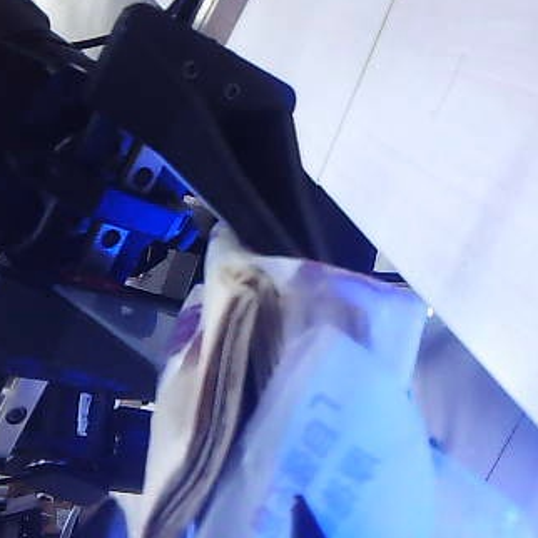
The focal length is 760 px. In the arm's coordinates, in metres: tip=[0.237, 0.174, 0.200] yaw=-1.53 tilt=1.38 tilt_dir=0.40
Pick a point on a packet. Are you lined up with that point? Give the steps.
Packet: at (358, 450)
Going straight down, the gripper lands at: (281, 521)
Offset right in the image ≈ 0.003 m
Offset up in the image ≈ 0.011 m
Image right, in the arm's axes = (cos(yaw), sin(yaw)) = (cos(-1.53), sin(-1.53)) = (0.041, -0.999)
Image up, in the arm's axes = (-sin(yaw), cos(yaw)) = (0.999, 0.041)
Move = offset right * image right + offset up * image up = 0.003 * (0.041, -0.999) + 0.011 * (0.999, 0.041) = (0.011, -0.003) m
Goal = tip + move = (0.237, 0.174) + (0.011, -0.003) = (0.248, 0.171) m
Distance to move = sqrt(0.011^2 + (-0.003)^2) = 0.011 m
Lined up (within 0.02 m)? 0.011 < 0.02, so yes
